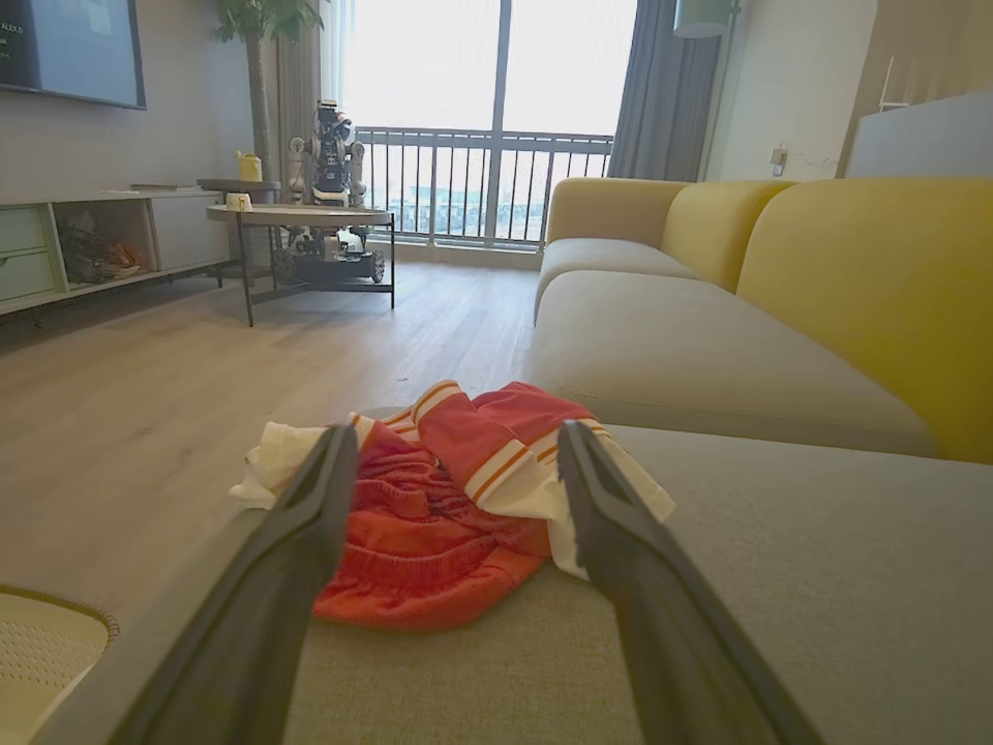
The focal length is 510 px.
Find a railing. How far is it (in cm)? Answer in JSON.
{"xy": [464, 182], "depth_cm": 394.3}
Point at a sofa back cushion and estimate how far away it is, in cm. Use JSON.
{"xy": [942, 275], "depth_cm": 75.2}
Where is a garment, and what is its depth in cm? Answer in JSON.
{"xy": [459, 520], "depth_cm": 32.3}
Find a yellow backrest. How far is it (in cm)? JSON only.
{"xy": [717, 208], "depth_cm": 186.9}
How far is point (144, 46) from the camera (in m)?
2.449
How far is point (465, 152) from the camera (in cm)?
386.0
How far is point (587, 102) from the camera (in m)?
3.568
